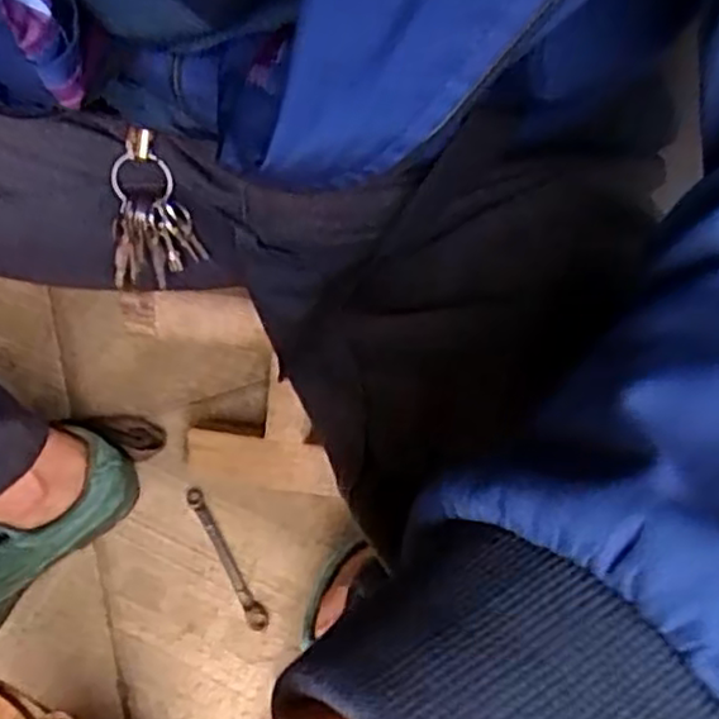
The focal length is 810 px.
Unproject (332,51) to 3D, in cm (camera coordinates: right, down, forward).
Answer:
(-0.7, -8.2, 21.3)

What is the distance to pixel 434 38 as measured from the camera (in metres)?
0.209

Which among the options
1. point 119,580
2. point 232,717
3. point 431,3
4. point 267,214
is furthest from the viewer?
point 119,580

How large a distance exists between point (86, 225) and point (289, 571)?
13.87 inches

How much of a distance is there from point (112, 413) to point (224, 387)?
109 millimetres

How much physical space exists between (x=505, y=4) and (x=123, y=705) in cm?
61.0

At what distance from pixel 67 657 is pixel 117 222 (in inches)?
15.17

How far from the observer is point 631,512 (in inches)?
4.98

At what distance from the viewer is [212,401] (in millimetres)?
774

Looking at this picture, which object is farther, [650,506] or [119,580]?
[119,580]

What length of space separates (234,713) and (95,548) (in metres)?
0.194

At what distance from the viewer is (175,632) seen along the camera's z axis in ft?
2.177

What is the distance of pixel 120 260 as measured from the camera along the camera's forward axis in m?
0.498

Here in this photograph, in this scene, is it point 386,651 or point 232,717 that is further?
point 232,717

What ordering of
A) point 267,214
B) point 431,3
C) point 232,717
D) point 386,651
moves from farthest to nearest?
point 232,717 → point 267,214 → point 431,3 → point 386,651

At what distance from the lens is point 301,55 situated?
0.704ft

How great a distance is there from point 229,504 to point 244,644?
12.3cm

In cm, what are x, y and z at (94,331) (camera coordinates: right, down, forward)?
(-27.4, -2.9, 82.9)

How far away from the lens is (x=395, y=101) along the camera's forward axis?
22.2cm

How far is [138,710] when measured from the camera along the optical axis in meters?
0.633

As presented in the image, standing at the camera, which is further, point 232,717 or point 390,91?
point 232,717

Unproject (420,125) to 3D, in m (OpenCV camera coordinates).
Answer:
(0.017, -0.066, 0.229)

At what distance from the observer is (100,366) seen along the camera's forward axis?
2.630ft
